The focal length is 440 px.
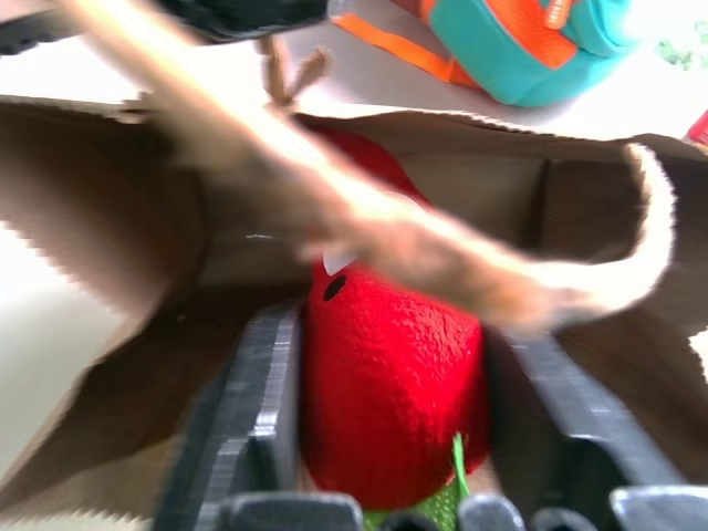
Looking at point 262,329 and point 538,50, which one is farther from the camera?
point 538,50

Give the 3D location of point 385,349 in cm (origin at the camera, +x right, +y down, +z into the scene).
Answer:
(0.6, 1.3, 6.9)

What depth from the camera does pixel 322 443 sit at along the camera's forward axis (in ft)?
0.239

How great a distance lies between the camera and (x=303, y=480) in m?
0.072

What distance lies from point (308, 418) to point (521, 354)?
0.120 ft

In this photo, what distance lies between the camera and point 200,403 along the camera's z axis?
6.2 centimetres

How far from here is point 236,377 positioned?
6.7 cm

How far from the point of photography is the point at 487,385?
0.076 meters

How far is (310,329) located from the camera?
8.0 centimetres

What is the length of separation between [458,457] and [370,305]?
1.08 inches

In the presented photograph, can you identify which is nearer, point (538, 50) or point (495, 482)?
point (495, 482)

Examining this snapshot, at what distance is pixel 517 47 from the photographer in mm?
332

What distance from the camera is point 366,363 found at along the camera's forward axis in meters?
0.069

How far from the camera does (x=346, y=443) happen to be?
2.76 inches

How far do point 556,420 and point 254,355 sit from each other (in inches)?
1.79

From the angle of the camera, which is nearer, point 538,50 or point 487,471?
point 487,471

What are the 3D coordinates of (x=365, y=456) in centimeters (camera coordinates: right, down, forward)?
(0.3, 3.0, 6.9)

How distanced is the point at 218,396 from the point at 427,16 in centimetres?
38.7

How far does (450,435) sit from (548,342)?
2.2cm

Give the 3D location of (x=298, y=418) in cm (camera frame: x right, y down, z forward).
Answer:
(-0.8, 2.6, 7.3)
